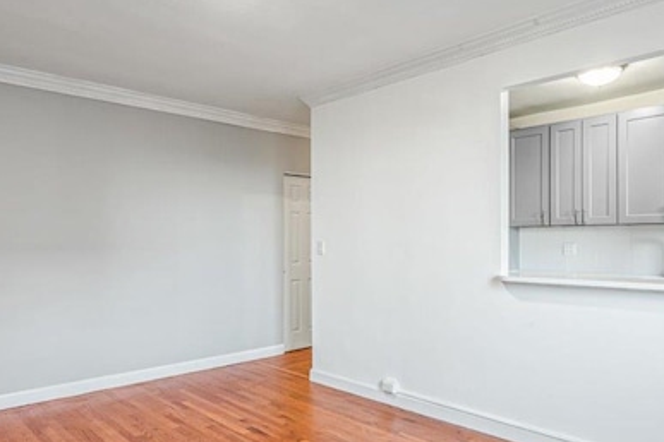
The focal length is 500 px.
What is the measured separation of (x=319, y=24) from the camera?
322cm

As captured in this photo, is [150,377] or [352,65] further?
[150,377]

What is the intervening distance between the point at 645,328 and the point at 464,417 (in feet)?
4.53

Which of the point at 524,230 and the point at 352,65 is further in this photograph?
the point at 524,230

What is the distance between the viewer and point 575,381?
2.86 meters

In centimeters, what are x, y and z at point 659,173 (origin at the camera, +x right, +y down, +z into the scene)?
(245, -35, 360)

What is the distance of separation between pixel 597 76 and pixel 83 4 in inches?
128

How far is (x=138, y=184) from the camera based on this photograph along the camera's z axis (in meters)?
4.84

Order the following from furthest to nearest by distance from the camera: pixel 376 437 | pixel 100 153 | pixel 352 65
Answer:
1. pixel 100 153
2. pixel 352 65
3. pixel 376 437

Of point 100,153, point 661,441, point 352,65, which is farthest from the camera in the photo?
point 100,153

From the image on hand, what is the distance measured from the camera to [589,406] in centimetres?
278

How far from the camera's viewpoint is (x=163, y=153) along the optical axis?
502cm

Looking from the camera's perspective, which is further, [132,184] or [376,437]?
[132,184]

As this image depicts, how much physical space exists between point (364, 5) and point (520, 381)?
2.50 m

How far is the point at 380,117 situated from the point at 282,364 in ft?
9.29

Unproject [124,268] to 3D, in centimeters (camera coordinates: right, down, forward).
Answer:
(-189, 44, 472)

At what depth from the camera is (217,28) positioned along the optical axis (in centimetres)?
331

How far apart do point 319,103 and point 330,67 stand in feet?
2.46

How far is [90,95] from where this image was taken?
459 cm

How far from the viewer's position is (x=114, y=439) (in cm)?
334

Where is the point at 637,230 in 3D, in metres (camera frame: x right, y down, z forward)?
(2.56, 0.08, 4.03)

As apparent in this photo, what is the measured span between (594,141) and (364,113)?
190cm

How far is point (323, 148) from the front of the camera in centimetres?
471
